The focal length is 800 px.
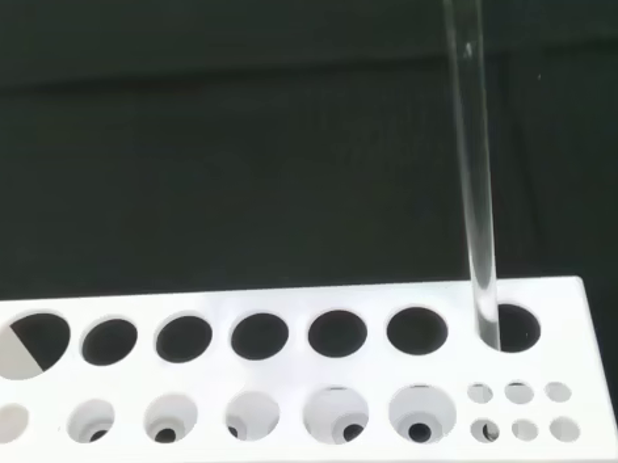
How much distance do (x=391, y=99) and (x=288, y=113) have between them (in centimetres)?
6.3

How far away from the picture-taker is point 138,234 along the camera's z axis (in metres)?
0.439

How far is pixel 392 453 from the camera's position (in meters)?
0.254

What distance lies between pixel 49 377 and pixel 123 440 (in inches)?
1.63

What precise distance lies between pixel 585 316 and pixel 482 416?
5.4cm

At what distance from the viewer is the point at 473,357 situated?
0.900 feet

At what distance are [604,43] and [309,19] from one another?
0.616 feet

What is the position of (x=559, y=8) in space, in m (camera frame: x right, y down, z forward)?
(0.159, -0.142, 0.518)

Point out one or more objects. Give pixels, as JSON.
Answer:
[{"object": "thin clear glass rod", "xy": [470, 142]}]

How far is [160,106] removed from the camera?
0.505 metres

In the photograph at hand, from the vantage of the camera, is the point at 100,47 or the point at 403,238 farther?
the point at 100,47

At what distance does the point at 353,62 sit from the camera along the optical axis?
0.509 meters

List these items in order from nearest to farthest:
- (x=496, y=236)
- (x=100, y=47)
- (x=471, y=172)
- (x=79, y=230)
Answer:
(x=471, y=172), (x=496, y=236), (x=79, y=230), (x=100, y=47)

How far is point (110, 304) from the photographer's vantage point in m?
0.307

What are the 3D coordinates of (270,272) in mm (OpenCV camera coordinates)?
(-20, 21, 412)

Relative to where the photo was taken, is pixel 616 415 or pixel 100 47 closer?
pixel 616 415

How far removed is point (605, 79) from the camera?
1.550 feet

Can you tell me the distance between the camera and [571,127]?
451 millimetres
